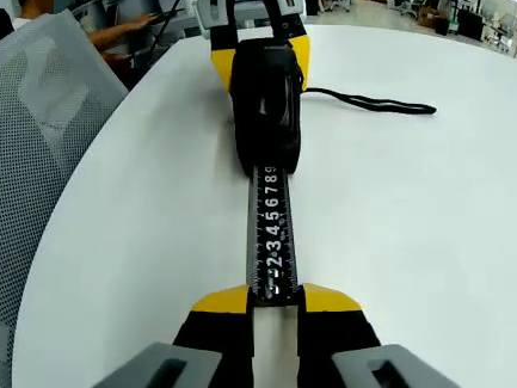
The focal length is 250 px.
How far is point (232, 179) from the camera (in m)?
0.185
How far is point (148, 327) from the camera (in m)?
0.108
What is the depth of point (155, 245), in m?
0.147
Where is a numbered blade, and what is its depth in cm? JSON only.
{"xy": [272, 281], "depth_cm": 11.7}
